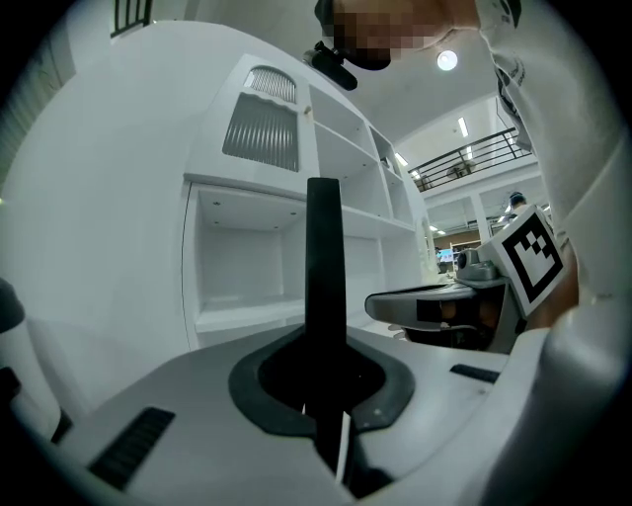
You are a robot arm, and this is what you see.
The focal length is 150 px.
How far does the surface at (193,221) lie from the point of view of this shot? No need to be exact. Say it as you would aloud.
Two hundred twenty-one millimetres.
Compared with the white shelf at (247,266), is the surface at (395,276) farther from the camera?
Yep.
